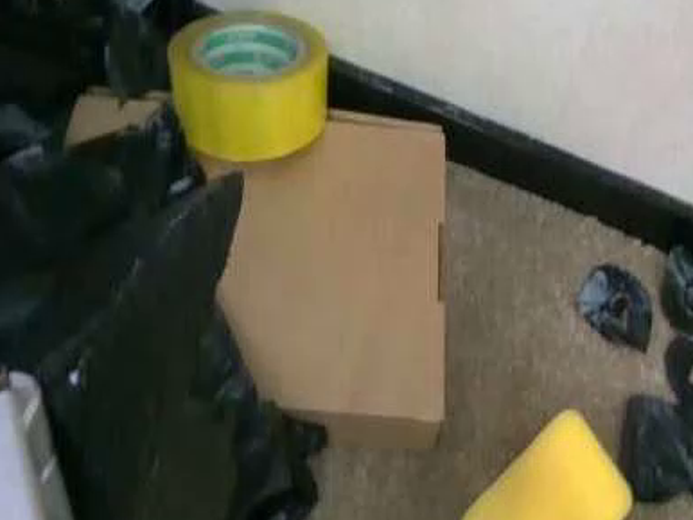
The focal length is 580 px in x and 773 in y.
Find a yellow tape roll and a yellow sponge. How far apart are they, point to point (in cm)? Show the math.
Yellow tape roll: at (248, 83), depth: about 41.0 cm
Yellow sponge: at (546, 519), depth: about 40.2 cm
Gap across the image: about 30.8 cm
Depth gap = 41.0 - 40.2 = 0.8 cm
Straight-line distance = sqrt(gap across the image^2 + depth gap^2) = sqrt(30.8^2 + 0.8^2) = 30.8 cm
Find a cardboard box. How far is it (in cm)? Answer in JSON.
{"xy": [345, 253], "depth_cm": 43.1}
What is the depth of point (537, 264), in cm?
51.0
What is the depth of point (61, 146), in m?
0.431
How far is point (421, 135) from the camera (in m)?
0.484
